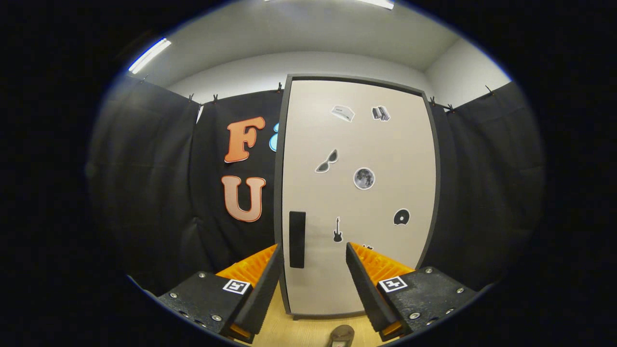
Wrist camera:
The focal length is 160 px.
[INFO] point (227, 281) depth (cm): 6
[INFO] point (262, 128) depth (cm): 82
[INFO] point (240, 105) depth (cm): 86
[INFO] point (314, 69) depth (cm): 113
